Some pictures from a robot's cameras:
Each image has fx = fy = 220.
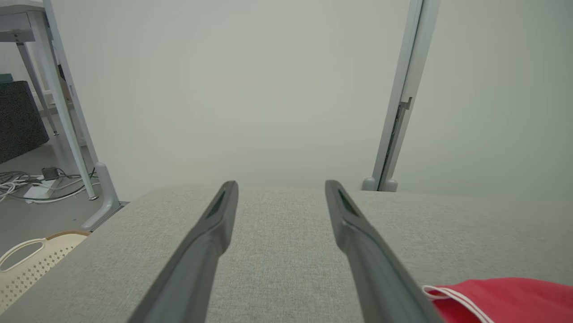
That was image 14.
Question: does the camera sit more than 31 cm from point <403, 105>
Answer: yes

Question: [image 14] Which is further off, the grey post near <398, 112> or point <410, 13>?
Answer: the grey post near <398, 112>

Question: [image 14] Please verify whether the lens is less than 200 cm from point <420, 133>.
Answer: yes

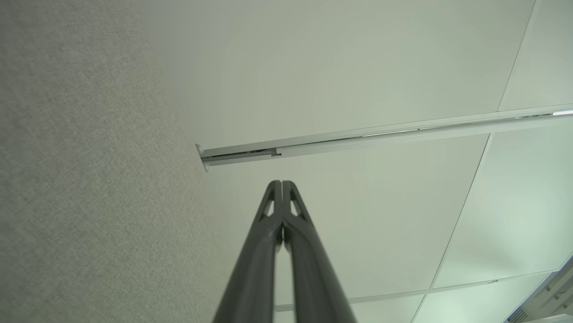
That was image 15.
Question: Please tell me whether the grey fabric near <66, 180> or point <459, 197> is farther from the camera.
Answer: point <459, 197>

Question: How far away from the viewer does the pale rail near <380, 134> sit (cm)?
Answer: about 77.0 cm

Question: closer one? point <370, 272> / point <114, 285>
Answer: point <114, 285>

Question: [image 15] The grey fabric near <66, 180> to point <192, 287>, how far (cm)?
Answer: about 21.2 cm

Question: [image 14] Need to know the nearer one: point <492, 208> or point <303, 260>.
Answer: point <303, 260>

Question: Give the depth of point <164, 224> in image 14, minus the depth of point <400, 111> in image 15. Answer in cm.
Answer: -41.1 cm

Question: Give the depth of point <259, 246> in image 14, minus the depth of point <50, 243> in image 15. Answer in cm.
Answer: 14.5 cm

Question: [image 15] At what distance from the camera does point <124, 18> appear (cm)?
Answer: about 24.0 cm

